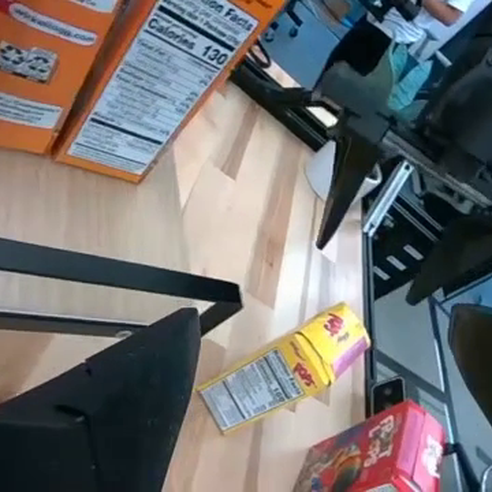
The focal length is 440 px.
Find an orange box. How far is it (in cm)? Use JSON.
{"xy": [186, 38], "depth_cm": 16.5}
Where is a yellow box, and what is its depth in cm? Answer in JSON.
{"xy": [286, 373], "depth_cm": 31.2}
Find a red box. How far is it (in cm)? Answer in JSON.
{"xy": [383, 457], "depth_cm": 32.5}
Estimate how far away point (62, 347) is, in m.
0.329
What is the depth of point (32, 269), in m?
0.137
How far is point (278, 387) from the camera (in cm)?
31.8
